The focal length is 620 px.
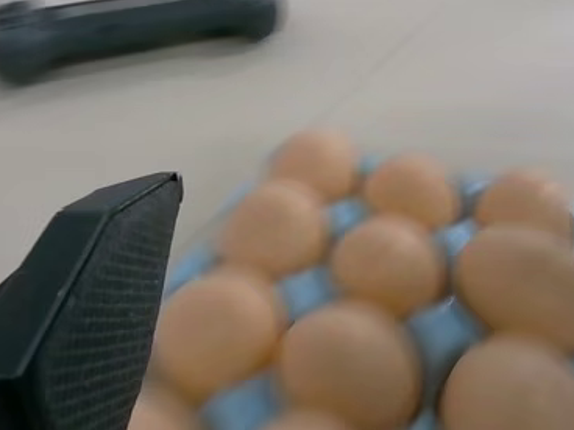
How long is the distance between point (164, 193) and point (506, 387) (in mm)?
106

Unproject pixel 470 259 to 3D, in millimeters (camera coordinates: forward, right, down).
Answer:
(202, 61, 15)

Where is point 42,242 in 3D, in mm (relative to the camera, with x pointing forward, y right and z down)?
(75, -28, 3)

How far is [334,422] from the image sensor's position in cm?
16.4

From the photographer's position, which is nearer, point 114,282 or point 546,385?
point 114,282

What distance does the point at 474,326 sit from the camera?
19.3cm

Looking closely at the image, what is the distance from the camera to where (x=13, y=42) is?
40.7cm

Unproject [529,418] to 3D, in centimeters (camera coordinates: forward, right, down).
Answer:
(15.1, 6.0, 5.0)

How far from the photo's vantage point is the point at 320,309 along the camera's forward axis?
19.5 cm

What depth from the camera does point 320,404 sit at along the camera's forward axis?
17.0 cm

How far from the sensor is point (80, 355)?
69 millimetres

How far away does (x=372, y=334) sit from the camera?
0.180 meters

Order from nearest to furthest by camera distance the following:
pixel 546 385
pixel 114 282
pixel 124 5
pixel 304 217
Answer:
pixel 114 282
pixel 546 385
pixel 304 217
pixel 124 5

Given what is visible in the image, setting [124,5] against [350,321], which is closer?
[350,321]

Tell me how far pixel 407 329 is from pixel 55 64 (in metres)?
0.360

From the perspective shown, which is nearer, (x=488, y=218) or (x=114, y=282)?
(x=114, y=282)

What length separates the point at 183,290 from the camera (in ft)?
0.671

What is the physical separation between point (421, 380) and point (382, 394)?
1.6 centimetres

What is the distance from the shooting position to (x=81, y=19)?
0.439m

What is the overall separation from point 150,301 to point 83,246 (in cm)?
2.2

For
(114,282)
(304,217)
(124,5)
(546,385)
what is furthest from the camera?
(124,5)

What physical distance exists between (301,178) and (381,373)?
11.5 centimetres
